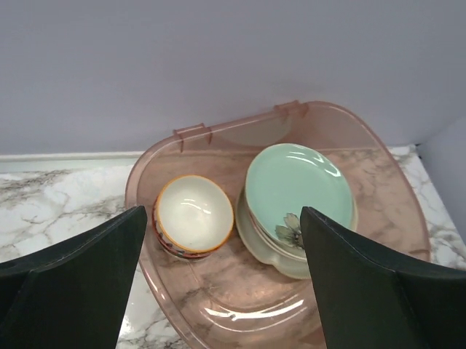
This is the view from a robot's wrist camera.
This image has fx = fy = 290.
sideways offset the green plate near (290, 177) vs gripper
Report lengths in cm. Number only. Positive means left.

-10.3

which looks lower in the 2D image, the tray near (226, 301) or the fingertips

the tray near (226, 301)

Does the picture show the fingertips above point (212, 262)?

yes

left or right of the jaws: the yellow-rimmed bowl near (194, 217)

left

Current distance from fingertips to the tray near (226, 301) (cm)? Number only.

35.2

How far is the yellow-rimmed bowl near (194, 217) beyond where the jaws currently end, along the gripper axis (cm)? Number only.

13.7

